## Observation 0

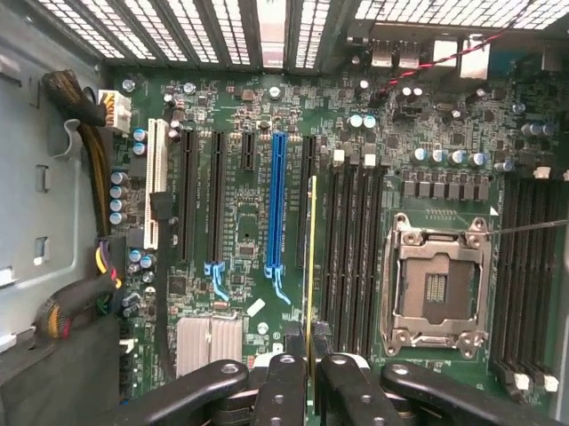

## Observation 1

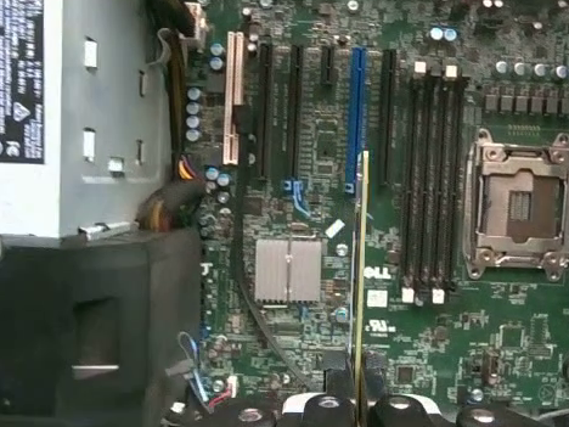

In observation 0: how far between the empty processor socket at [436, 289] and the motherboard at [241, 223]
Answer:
5.8 in
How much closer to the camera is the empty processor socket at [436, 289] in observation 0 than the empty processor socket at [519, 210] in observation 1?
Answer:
2.8 in
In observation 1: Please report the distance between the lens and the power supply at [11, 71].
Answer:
7.4 in
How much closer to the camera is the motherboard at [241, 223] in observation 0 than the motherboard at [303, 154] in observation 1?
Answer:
3.2 in
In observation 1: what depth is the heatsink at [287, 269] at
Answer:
12.8 in
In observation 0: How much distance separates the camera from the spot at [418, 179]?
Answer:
9.7 in
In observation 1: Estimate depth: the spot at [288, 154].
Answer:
12.6 in
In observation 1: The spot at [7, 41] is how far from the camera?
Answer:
7.4 in
